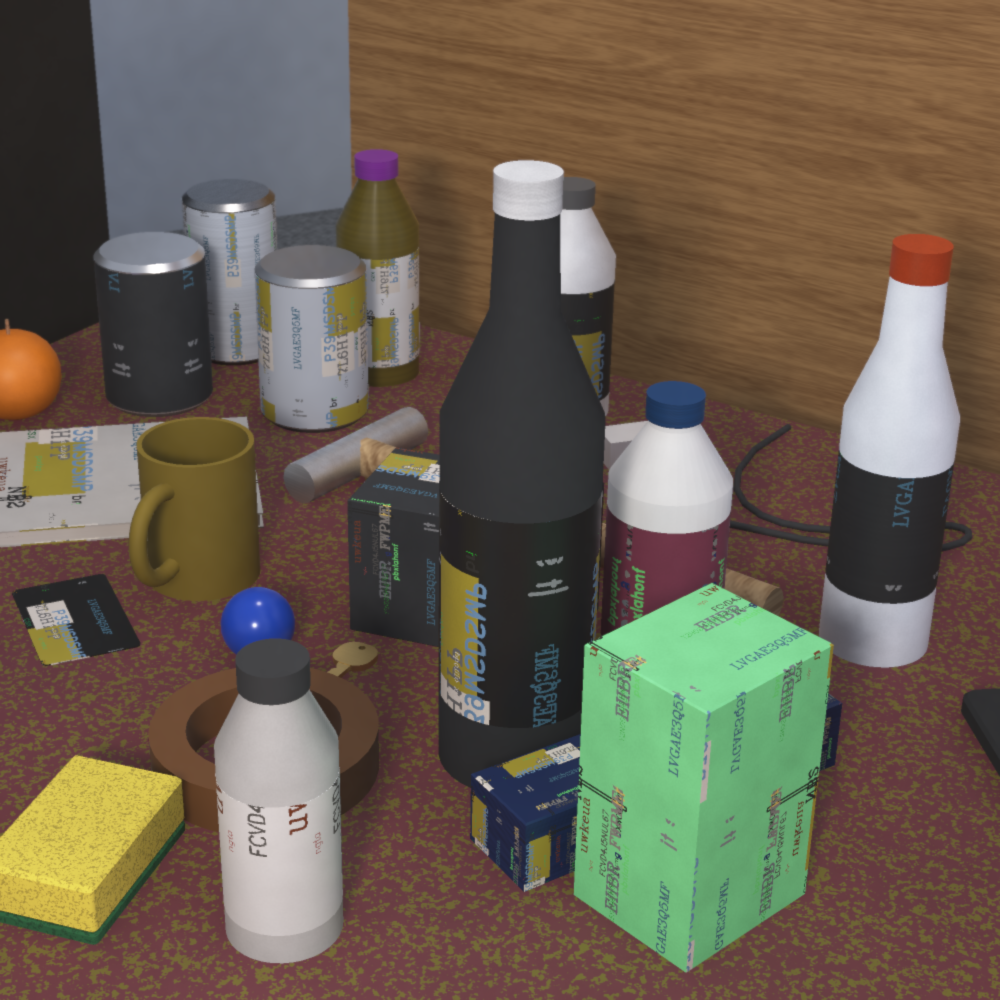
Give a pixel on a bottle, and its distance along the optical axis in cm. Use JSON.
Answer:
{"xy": [665, 510], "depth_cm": 94.9}

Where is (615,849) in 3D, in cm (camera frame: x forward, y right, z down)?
(81.2, 5.0, 15.1)

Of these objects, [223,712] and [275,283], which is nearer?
[223,712]

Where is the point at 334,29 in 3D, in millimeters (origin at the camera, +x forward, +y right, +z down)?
(4376, -385, -1094)

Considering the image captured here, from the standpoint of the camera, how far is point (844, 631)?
1.020 meters

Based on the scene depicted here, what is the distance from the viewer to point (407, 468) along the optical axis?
3.418 ft

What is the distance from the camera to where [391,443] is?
1.218m

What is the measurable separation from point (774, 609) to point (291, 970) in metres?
0.376

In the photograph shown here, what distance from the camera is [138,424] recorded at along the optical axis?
1.254m

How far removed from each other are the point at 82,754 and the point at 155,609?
0.142 metres

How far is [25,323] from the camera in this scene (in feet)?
5.084

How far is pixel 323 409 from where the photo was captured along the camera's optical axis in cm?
126.0

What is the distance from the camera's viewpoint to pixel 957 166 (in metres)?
1.384

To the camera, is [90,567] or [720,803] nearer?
[720,803]

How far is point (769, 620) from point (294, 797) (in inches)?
8.42

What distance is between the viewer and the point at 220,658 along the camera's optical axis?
1017 mm

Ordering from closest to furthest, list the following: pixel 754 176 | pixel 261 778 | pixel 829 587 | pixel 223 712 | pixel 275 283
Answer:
pixel 261 778
pixel 223 712
pixel 829 587
pixel 275 283
pixel 754 176

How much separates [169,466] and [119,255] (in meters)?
0.273
